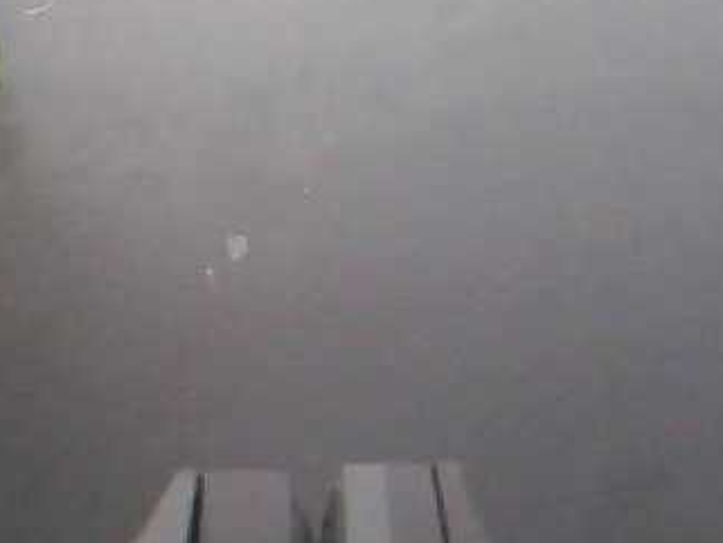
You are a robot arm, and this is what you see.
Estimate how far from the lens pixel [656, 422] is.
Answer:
30.3 cm, roughly.
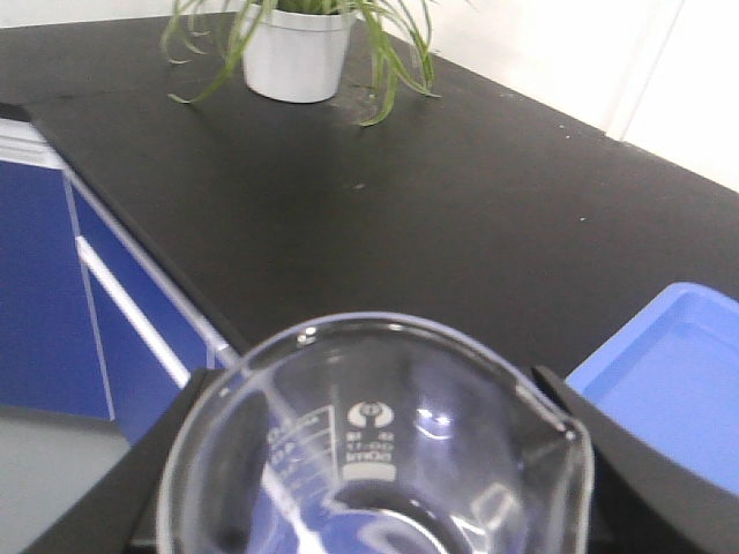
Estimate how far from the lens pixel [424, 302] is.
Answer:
55.0 cm, roughly.
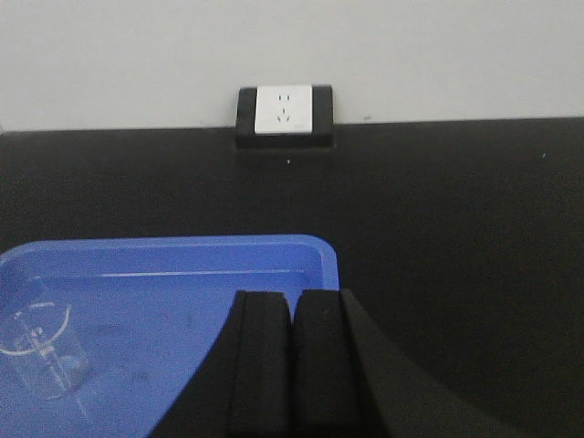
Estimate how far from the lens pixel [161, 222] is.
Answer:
54.2 cm, roughly.
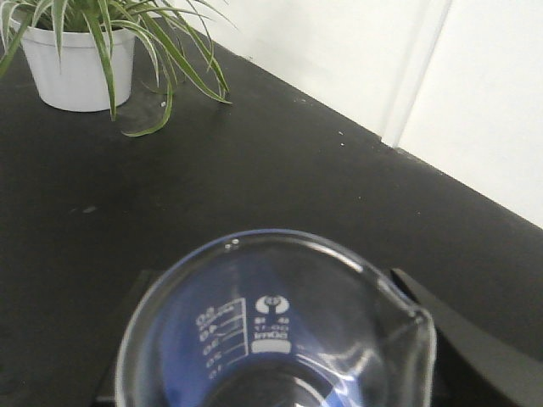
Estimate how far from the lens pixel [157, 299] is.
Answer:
10.0 cm, roughly.
